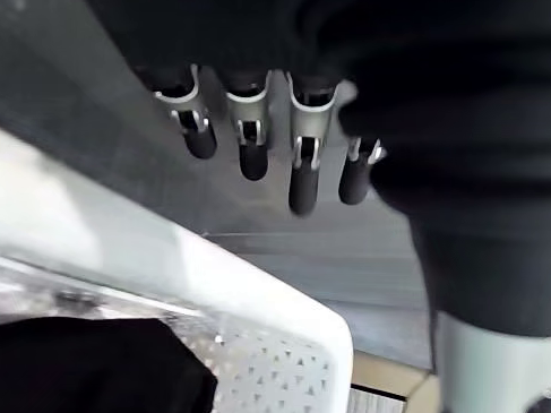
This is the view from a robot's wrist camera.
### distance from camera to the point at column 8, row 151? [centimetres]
8.2 centimetres or so.

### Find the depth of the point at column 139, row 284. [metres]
Maybe 0.107 metres.

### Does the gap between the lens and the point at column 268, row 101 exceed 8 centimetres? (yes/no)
Yes.

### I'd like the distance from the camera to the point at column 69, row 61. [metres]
It's 0.161 metres away.

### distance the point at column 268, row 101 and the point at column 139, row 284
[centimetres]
I'd say 8.8 centimetres.

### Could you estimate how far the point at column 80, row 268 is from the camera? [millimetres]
It's 96 millimetres away.

